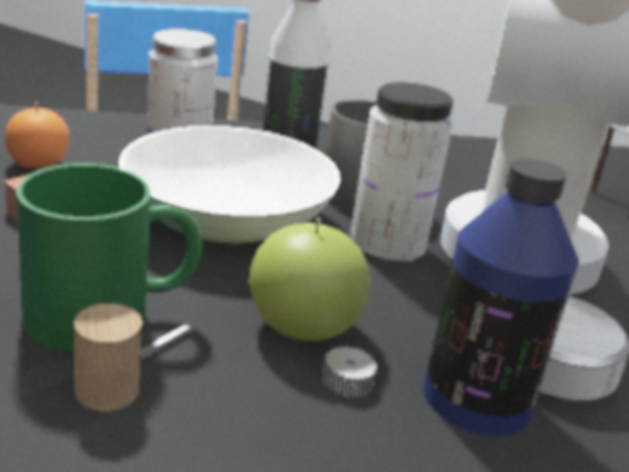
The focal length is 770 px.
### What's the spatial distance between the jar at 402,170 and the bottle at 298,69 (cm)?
20.3 centimetres.

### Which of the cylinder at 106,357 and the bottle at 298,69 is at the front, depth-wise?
The cylinder.

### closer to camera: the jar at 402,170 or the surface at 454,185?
The jar at 402,170.

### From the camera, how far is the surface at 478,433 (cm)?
48.5 centimetres.

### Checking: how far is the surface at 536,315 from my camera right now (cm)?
44.7 centimetres.

